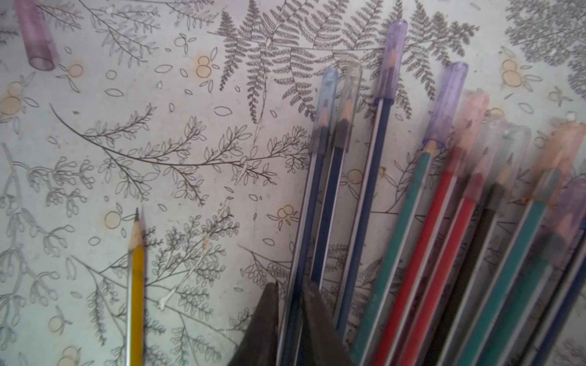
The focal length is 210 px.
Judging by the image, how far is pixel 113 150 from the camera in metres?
0.119

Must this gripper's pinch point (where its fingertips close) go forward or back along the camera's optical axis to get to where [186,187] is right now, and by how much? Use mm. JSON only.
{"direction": "forward", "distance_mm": 20}

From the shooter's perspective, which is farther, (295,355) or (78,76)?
(78,76)

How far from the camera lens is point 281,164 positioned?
0.381ft

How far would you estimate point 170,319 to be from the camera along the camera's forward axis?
0.106 metres

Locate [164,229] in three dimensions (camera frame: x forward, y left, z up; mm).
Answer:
(112, 68, -25)

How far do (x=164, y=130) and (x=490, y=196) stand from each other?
182 mm

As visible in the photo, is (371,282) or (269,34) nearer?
(371,282)

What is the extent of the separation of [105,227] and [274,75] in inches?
4.90

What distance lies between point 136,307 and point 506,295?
0.183 m

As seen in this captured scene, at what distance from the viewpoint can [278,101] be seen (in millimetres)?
121

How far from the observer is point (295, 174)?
11.5 centimetres

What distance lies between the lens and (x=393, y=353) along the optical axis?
98 mm

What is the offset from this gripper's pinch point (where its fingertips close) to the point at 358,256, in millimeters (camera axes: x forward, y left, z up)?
(9, -34, 14)

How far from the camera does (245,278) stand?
108mm

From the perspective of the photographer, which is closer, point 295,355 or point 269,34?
point 295,355

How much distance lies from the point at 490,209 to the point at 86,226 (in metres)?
0.215

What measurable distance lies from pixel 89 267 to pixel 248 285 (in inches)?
3.39

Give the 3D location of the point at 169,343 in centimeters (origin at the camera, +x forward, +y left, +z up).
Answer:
(10.4, 6.1, -7.8)

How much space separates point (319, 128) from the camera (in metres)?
0.112

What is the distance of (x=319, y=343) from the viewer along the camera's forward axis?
0.204ft

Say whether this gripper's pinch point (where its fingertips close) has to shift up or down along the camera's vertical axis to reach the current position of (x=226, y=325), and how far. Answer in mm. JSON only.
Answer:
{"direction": "down", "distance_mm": 19}

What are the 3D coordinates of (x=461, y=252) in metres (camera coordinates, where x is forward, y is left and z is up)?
(0.108, -0.091, -0.036)

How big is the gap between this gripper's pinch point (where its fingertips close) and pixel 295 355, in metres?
0.030

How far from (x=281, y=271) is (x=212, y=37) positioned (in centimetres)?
13.6
